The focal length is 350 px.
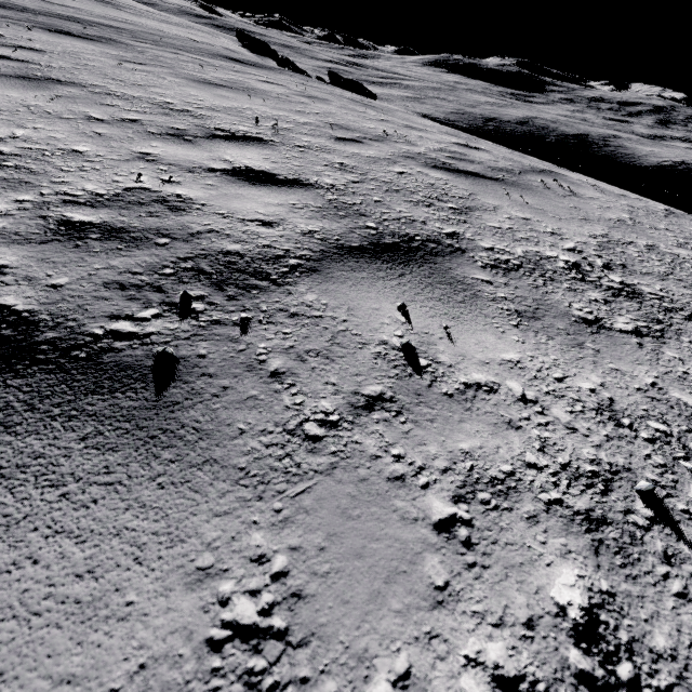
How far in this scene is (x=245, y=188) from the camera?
2121 millimetres

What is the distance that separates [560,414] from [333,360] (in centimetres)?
74

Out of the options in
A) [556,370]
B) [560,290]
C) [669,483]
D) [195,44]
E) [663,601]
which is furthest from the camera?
[195,44]

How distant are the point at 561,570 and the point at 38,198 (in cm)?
231

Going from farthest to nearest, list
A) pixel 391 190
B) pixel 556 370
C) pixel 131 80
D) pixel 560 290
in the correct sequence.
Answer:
pixel 131 80 → pixel 391 190 → pixel 560 290 → pixel 556 370

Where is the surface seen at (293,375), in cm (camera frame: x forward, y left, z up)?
(102, 15, -9)

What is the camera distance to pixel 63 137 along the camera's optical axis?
2213mm

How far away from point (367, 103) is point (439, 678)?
10029 mm

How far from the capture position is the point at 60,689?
19.2 inches

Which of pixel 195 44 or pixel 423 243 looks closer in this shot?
pixel 423 243

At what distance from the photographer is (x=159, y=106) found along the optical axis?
3412mm

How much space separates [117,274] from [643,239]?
3.82 m

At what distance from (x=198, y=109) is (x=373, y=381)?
13.1 ft

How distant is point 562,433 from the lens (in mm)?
1043

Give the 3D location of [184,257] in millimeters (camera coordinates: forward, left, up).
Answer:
(1397, 653, 356)

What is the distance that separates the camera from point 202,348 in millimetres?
1034

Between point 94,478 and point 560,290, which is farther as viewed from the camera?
point 560,290

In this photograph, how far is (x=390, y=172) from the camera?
3.10 metres

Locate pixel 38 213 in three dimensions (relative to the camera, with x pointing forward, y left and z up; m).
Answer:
(1.45, 1.29, 0.56)

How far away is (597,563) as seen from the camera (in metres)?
0.76

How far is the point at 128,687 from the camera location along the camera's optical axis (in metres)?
0.50

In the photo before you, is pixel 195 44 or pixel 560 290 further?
pixel 195 44

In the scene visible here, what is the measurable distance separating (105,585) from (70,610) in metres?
0.05
